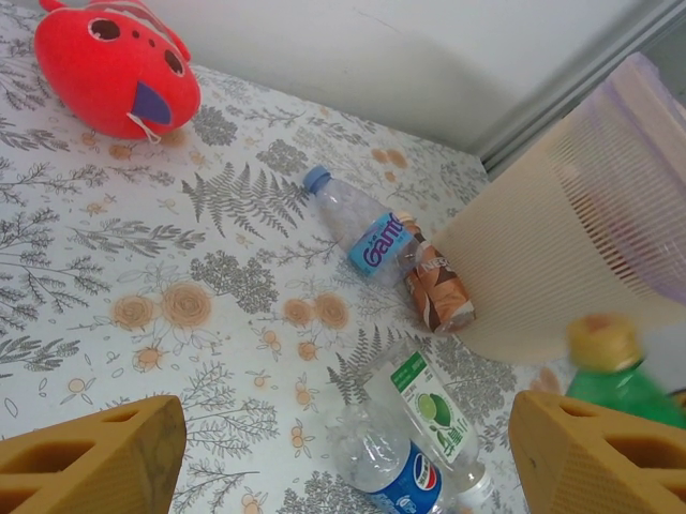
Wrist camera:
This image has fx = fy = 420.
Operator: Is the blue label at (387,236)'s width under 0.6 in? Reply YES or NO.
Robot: NO
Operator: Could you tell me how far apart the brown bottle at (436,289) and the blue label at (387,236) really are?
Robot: They're about 3.5 in apart.
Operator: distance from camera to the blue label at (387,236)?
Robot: That's 17.5 in.
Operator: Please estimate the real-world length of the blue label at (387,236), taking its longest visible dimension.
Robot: Best guess, 2.7 in.
